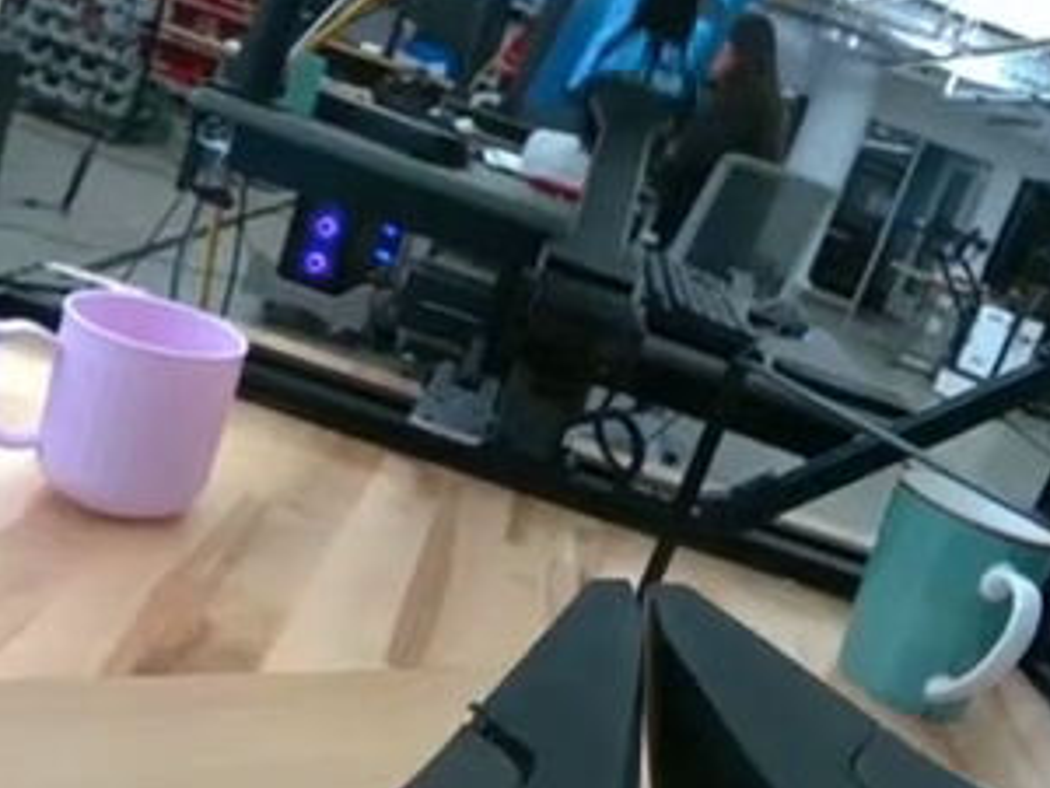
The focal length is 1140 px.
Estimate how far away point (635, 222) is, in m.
0.746
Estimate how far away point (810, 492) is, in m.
0.792
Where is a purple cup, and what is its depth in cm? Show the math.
Location: (127, 397)
Opposite edges: (63, 495), (132, 289)
Span in pixels = √((132 - 63)² + (495 - 289)²) = 217 px
True span ≈ 11.0 cm
Depth = focal length × true span / span in pixels = 1140 × 11.0 / 217 = 57.8 cm
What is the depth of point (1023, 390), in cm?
77.6
